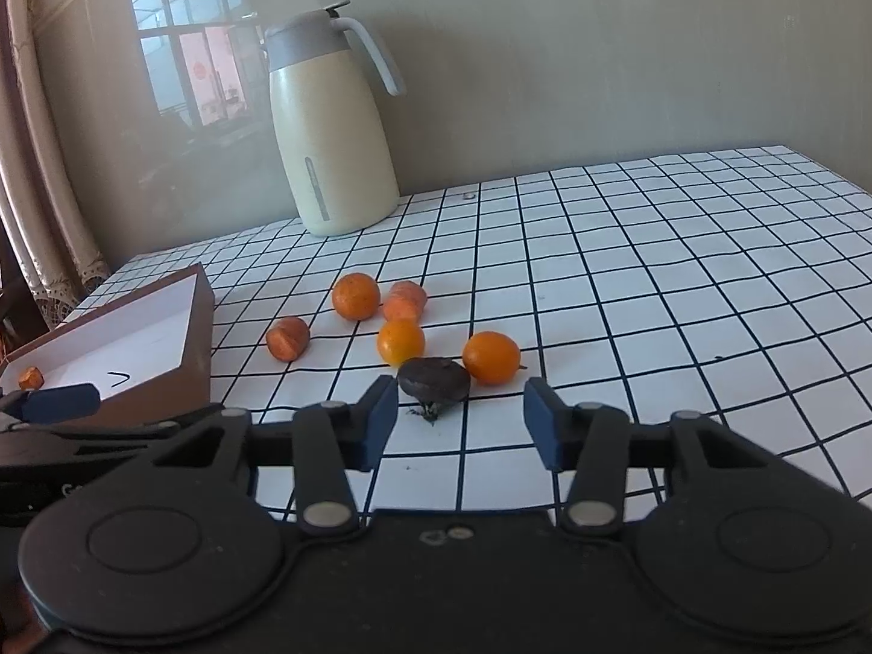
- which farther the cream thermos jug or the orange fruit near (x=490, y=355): cream thermos jug
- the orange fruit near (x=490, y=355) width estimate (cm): 3.3
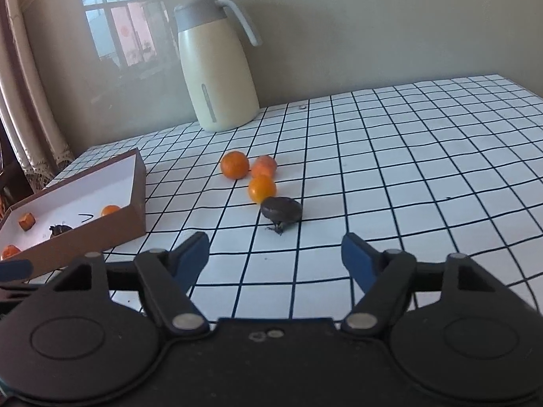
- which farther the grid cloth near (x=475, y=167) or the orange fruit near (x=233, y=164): orange fruit
